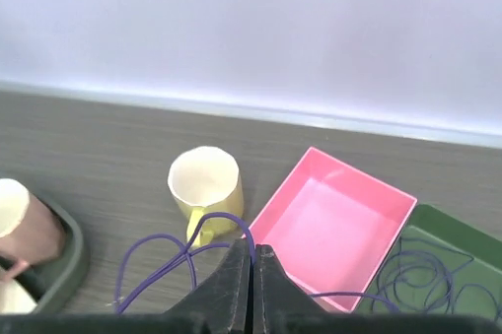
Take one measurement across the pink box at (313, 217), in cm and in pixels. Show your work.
Physical size ≈ 16.3 cm
Endpoints: (274, 194), (383, 258)
Apparent size = √((383 − 274)² + (258 − 194)²) = 126 px
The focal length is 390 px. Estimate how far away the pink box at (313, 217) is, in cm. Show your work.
Depth = focal length × physical size / apparent size = 390 × 16.3 / 126 = 50.5 cm
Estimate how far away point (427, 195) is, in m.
0.539
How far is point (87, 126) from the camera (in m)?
0.650
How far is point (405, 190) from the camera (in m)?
0.545
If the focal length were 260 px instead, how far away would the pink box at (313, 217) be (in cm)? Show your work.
Depth = focal length × physical size / apparent size = 260 × 16.3 / 126 = 33.6 cm
